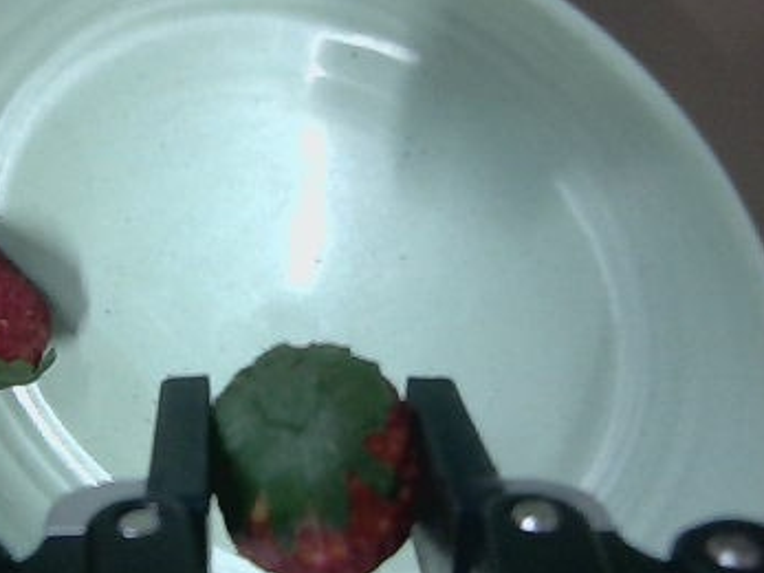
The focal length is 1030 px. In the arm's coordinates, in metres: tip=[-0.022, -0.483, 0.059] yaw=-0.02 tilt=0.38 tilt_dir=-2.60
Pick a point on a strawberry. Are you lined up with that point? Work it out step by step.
Strawberry: pixel (313, 459)
Spot straight below the gripper: (311, 437)
Gap right in the picture: about 0.008 m
Gap up in the picture: about 0.017 m (as if seen from straight overhead; perspective puts the point's pixel below the landing spot)
Picture right, in the arm's axes = (cos(yaw), sin(yaw)) = (cos(-0.02), sin(-0.02)) = (1.000, -0.020)
Picture up, in the arm's axes = (-sin(yaw), cos(yaw)) = (0.020, 1.000)
Move = gap right * picture right + gap up * picture up = 0.008 * (1.000, -0.020) + 0.017 * (0.020, 1.000) = (0.008, 0.017) m
New position = tip + move = (-0.022, -0.483) + (0.008, 0.017) = (-0.014, -0.466) m
Distance to move = sqrt(0.008^2 + 0.017^2) = 0.019 m
Lined up (within 0.02 m)? 0.019 < 0.02, so yes
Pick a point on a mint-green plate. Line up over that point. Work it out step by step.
Mint-green plate: pixel (551, 212)
Spot straight below the gripper: (311, 437)
Gap right in the picture: about 0.030 m
Gap up in the picture: about 0.020 m
Picture right, in the arm's axes = (cos(yaw), sin(yaw)) = (cos(-0.02), sin(-0.02)) = (1.000, -0.020)
Picture up, in the arm's axes = (-sin(yaw), cos(yaw)) = (0.020, 1.000)
Move = gap right * picture right + gap up * picture up = 0.030 * (1.000, -0.020) + 0.020 * (0.020, 1.000) = (0.030, 0.019) m
New position = tip + move = (-0.022, -0.483) + (0.030, 0.019) = (0.008, -0.464) m
Distance to move = sqrt(0.030^2 + 0.019^2) = 0.036 m
Already lined up (within 0.02 m)? 0.036 >= 0.02, so no
